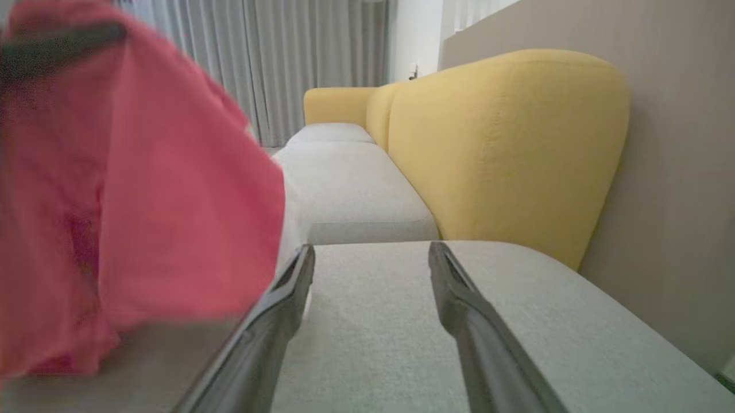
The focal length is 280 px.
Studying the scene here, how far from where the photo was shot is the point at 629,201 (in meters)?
0.550

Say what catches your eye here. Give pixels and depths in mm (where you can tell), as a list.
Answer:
- grey cushion [372,345]: 253 mm
- beige wall panel [677,172]: 466 mm
- yellow sofa backrest [505,144]: 514 mm
- garment [144,199]

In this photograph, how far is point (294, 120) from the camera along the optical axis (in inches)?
135.71

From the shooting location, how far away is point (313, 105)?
2809mm

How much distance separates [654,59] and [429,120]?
483mm

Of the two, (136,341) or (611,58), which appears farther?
(611,58)

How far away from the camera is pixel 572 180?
1.773 feet

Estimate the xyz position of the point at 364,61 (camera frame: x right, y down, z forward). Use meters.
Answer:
(-0.035, -1.966, 3.272)

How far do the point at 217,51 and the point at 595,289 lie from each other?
3.936 meters

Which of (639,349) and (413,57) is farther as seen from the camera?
(413,57)

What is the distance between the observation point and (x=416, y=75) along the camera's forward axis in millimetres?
2087

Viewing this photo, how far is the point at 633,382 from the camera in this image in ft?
0.754

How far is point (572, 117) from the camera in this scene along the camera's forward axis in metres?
0.494

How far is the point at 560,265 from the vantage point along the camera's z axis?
1.414 feet

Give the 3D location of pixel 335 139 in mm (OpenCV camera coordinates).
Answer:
(-195, -537, 1675)

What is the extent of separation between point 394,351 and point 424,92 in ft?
2.918

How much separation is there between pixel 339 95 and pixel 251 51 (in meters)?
1.319
